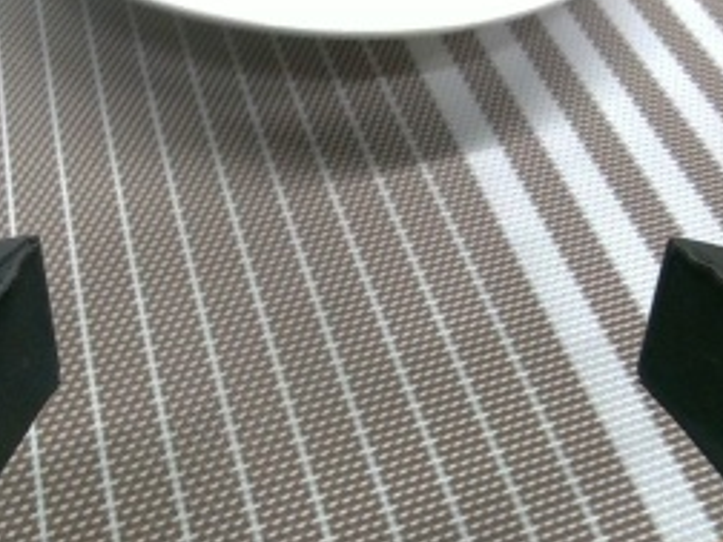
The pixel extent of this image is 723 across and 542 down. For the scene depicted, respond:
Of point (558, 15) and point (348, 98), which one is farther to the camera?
point (558, 15)

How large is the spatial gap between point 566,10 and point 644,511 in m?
0.149

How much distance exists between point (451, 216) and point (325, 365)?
0.051 metres

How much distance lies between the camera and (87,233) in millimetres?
142

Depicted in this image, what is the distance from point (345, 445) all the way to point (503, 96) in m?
0.109

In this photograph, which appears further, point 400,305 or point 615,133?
point 615,133

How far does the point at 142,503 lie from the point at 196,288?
0.154ft

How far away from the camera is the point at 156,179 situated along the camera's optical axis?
152 millimetres

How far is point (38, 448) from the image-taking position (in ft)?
0.388

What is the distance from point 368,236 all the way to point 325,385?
3.9cm

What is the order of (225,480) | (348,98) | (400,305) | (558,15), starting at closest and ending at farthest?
(225,480) → (400,305) → (348,98) → (558,15)

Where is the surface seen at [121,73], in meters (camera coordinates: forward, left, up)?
(0.167, 0.066, 0.055)

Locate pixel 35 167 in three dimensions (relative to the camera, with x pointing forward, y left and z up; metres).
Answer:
(0.149, 0.081, 0.026)

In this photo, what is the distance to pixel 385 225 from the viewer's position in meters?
0.154

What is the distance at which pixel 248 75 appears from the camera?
172mm

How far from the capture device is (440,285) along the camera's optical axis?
0.148 meters

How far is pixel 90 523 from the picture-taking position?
0.373ft

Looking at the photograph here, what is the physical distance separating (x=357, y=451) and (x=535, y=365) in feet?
0.146

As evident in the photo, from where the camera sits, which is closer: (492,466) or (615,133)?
(492,466)

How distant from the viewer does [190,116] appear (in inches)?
6.40

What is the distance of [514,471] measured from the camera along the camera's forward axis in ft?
0.425

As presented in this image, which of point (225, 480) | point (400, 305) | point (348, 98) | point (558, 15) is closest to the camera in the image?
point (225, 480)

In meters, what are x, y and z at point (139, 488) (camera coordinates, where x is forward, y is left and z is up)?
(0.118, 0.043, -0.042)
